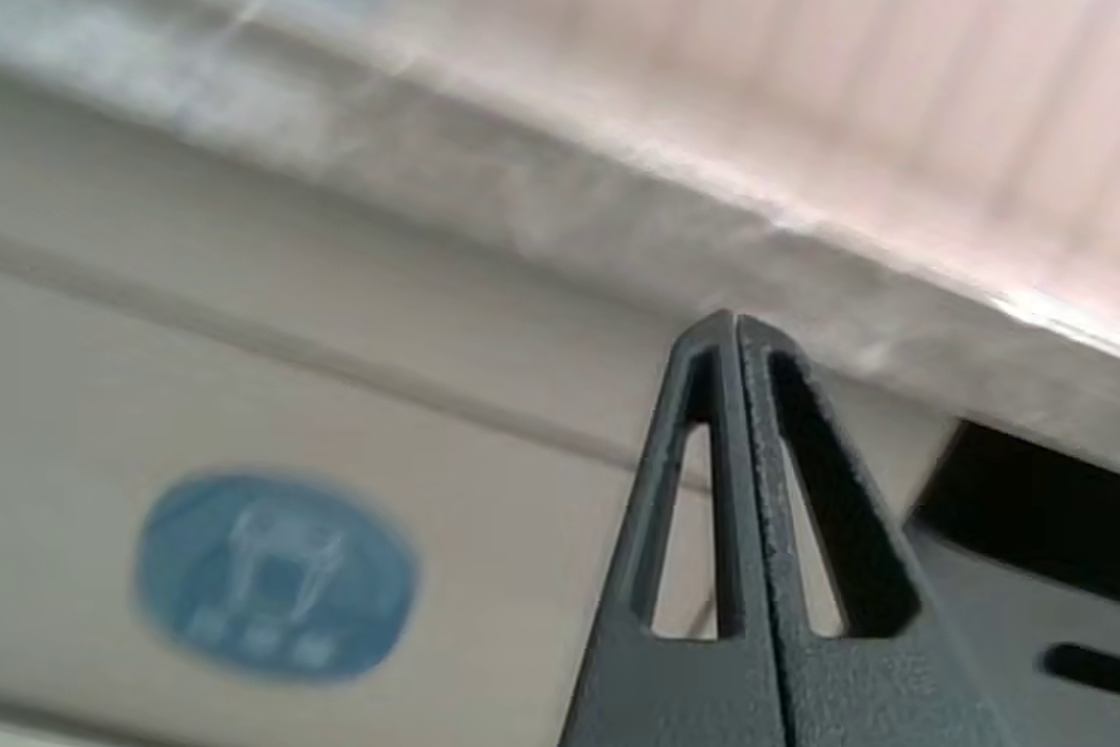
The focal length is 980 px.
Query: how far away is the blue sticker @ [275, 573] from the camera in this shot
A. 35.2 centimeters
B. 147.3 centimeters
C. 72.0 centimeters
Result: A.
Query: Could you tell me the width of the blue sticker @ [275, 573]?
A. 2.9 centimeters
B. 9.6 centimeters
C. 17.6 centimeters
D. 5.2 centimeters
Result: B.
